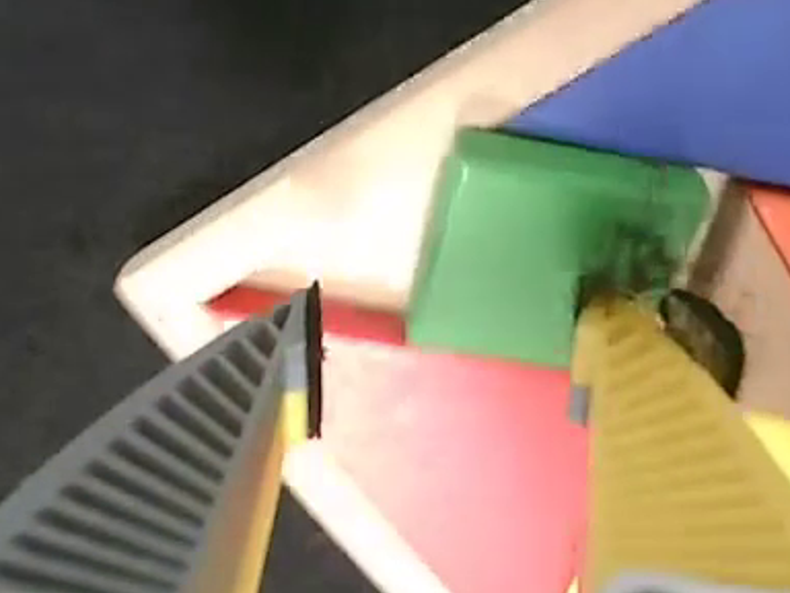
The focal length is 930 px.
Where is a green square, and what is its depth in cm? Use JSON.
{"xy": [540, 237], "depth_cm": 12.6}
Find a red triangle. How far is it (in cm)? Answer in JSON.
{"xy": [453, 474], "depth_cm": 14.9}
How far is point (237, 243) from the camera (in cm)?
13.4
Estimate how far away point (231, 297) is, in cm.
13.8
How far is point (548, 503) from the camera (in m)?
0.15
